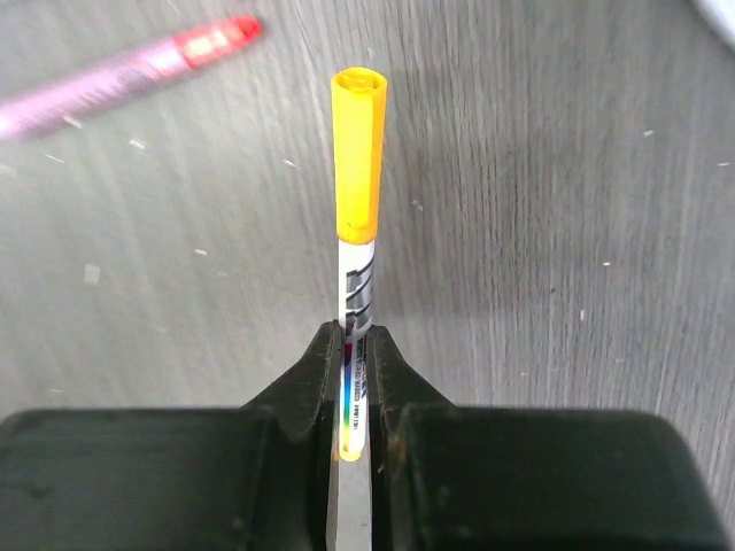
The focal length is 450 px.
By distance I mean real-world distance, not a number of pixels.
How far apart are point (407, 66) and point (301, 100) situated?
36 millimetres

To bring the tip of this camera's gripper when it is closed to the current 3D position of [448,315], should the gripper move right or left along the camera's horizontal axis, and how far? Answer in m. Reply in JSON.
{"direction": "right", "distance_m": 0.036}

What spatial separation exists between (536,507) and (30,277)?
0.221 meters

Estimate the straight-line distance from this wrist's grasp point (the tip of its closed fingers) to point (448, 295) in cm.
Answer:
4.5

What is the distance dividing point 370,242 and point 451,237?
5.0 cm

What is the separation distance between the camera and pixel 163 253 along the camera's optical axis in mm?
178

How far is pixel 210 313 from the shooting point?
7.39 inches

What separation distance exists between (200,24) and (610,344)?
0.187m

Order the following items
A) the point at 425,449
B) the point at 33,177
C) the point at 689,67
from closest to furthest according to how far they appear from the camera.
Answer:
the point at 425,449 < the point at 689,67 < the point at 33,177

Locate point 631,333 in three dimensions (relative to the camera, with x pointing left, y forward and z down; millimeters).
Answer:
(-104, 172, 20)

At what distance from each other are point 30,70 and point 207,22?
0.067 metres

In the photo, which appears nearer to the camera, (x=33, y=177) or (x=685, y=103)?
(x=685, y=103)

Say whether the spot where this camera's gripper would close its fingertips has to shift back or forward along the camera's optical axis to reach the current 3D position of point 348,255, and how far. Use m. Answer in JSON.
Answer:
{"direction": "back", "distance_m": 0.023}

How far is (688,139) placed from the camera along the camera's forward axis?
0.143 metres

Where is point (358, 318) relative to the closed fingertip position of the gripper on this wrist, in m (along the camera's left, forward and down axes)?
(-0.001, -0.014, -0.006)

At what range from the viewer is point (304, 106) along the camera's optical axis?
0.495 feet

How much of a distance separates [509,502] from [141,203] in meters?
0.175

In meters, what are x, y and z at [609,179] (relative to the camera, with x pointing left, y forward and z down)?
(-0.083, 0.151, -0.034)

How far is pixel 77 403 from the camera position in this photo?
21.6 centimetres

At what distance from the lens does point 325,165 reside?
158mm

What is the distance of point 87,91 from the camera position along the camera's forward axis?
0.481 ft

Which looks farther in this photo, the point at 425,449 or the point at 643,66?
the point at 643,66

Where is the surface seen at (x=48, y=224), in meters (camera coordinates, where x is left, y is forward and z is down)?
(0.125, 0.178, -0.022)

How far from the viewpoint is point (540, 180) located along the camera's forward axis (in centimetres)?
15.3

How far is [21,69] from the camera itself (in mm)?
155

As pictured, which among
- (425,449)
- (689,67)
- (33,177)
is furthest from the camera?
(33,177)
